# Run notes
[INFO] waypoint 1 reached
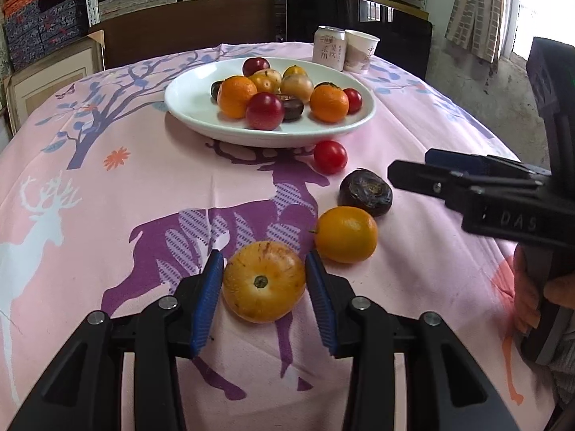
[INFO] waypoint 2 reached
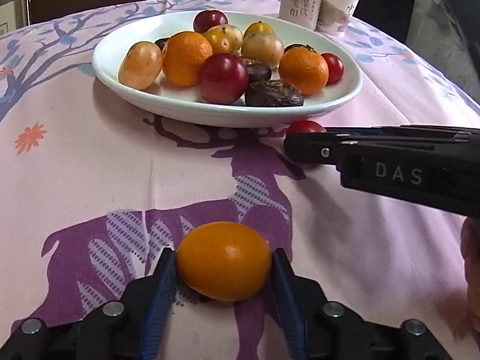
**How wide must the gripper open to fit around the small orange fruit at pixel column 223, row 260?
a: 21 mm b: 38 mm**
b

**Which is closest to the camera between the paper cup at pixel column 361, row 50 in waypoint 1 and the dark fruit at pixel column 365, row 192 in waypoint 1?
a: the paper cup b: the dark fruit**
b

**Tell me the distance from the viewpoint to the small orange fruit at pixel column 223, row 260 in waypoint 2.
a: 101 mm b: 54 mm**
a

